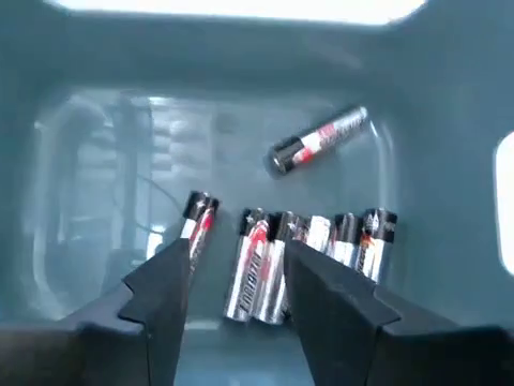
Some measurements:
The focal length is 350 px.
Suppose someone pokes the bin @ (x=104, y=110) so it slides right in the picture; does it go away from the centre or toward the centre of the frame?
Toward the centre.
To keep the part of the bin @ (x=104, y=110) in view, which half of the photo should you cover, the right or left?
Right.
